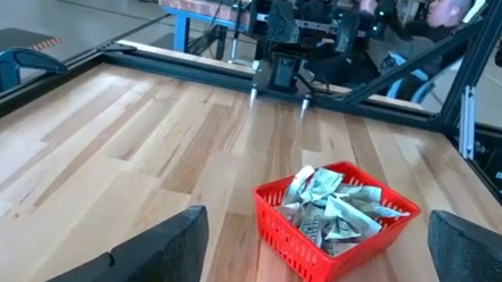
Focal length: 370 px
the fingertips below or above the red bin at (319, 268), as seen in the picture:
above
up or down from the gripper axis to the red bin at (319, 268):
down
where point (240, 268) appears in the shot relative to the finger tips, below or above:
below
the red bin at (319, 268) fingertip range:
22.0 cm
